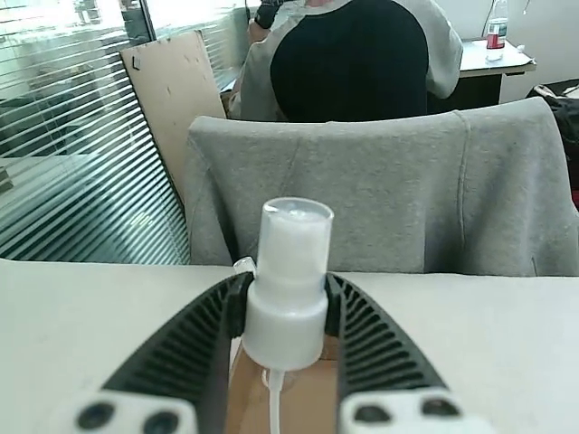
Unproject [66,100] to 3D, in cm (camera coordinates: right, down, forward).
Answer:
(-60.6, -30.6, 107.4)

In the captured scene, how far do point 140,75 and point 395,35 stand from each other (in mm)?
745

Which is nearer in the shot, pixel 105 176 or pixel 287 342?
pixel 287 342

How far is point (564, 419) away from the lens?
0.376 meters

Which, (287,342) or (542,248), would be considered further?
(542,248)

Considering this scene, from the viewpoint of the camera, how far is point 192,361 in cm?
9.1

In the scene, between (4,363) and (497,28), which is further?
(497,28)

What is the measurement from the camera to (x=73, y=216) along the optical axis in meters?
1.084

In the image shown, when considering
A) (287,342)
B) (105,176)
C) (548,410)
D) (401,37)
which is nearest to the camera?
(287,342)

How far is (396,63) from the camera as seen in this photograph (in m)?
0.791

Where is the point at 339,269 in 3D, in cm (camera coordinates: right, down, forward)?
(6.5, 8.1, 62.8)

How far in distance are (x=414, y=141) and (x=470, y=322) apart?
23.1 centimetres

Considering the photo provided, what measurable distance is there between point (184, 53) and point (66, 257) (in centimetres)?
74.9

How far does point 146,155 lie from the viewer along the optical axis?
1.359 m

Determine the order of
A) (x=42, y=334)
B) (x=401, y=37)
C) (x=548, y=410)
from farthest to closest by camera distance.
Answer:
(x=401, y=37)
(x=42, y=334)
(x=548, y=410)

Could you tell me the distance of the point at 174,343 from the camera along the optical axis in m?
0.095

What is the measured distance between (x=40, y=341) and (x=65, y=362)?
68 mm

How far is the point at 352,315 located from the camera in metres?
0.112

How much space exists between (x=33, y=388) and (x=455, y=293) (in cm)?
52.6

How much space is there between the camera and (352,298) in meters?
0.119

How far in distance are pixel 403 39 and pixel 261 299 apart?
77.8 centimetres

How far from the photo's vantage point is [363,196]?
0.568 metres

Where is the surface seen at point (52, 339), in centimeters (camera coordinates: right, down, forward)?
(-32.3, 16.1, 54.0)
